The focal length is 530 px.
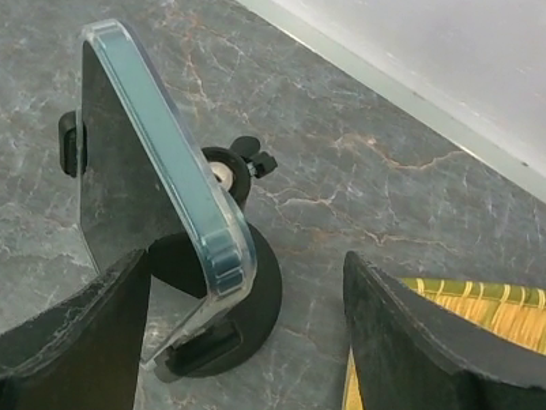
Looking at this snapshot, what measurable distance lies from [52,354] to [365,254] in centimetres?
31.9

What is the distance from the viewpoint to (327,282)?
0.370 meters

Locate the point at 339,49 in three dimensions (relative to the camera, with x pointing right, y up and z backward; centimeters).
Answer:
(5.7, 13.3, -45.5)

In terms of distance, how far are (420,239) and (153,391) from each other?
21.3 centimetres

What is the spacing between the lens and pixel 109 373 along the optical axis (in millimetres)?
105

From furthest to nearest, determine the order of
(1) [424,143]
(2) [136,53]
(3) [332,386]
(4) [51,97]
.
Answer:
1. (1) [424,143]
2. (4) [51,97]
3. (3) [332,386]
4. (2) [136,53]

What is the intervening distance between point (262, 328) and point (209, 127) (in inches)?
6.13

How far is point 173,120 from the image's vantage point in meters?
0.125

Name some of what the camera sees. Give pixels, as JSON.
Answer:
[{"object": "phone", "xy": [149, 164]}]

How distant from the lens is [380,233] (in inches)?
15.40

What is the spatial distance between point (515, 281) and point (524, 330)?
0.045 metres

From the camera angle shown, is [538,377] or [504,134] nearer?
[538,377]

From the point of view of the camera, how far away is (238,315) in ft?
1.115

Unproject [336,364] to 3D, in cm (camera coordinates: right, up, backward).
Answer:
(4.1, -10.4, -35.0)

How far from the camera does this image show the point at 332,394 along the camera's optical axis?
0.342m

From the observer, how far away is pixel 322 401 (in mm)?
340

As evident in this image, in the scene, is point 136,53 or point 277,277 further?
point 277,277

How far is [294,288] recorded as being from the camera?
0.366 meters
